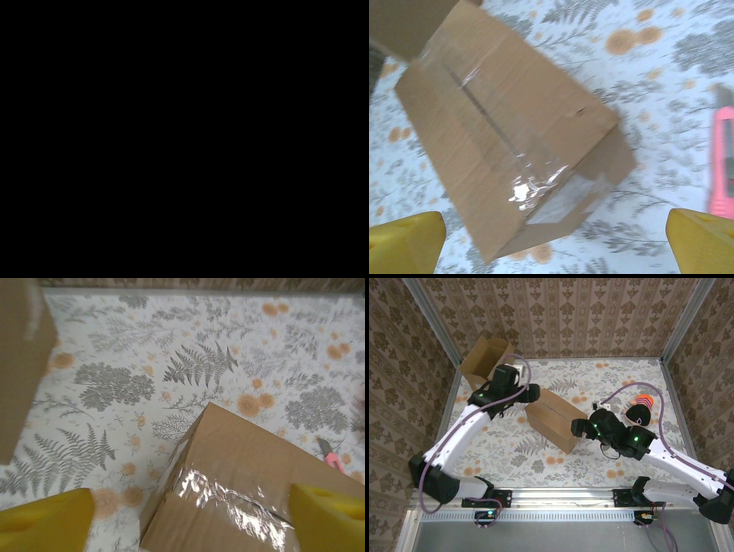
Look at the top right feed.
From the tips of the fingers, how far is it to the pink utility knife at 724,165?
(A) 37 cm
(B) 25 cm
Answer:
(B) 25 cm
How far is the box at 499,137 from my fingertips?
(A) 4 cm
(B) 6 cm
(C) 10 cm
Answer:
(C) 10 cm
